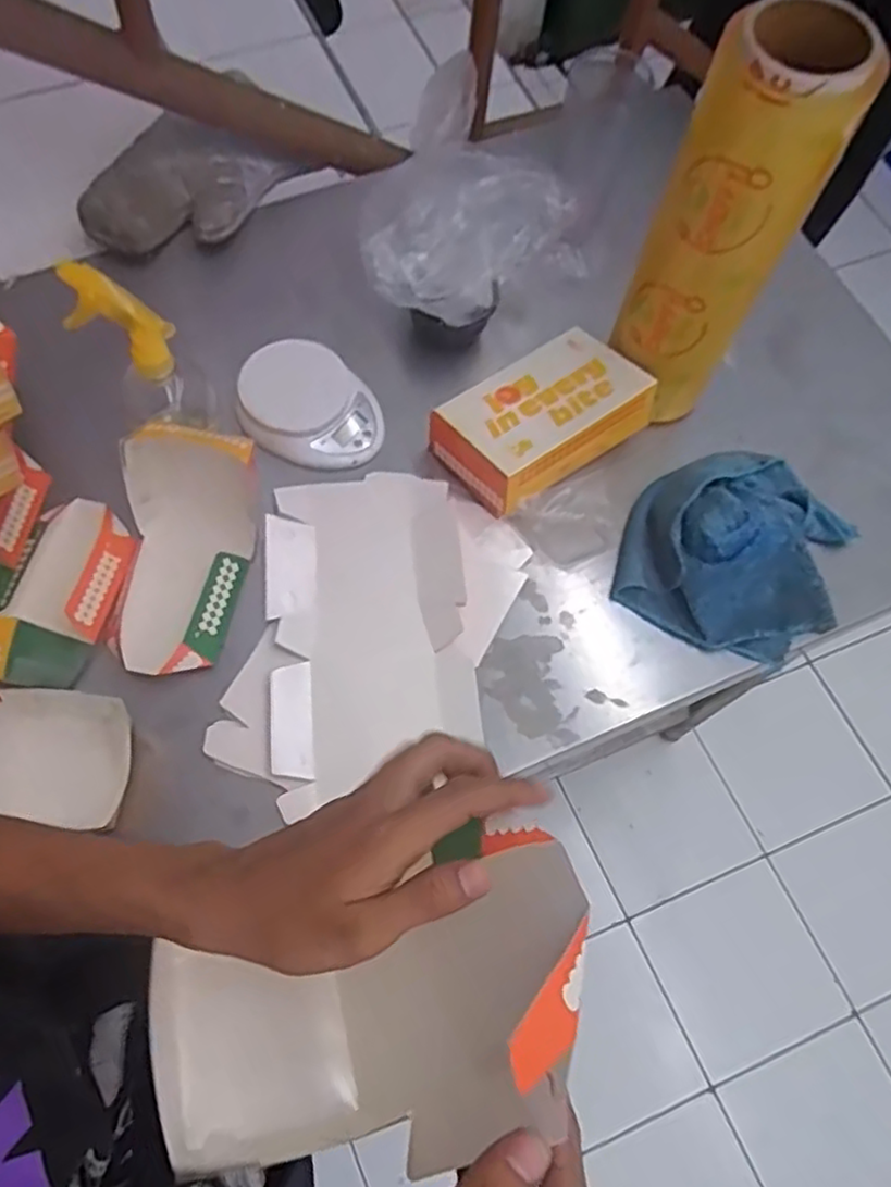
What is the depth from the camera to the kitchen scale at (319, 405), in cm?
74.0
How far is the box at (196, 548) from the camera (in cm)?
65.3
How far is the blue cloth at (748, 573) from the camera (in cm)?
68.7
